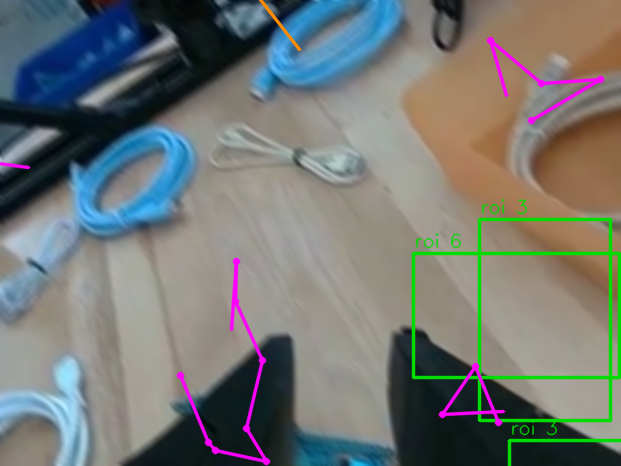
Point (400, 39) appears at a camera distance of 0.572 metres.
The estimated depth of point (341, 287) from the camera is 0.417 metres.
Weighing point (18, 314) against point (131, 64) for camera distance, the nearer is point (18, 314).
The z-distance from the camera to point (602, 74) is 0.409 metres.
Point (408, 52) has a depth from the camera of 0.554 metres.
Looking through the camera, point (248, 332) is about 0.429 metres away.
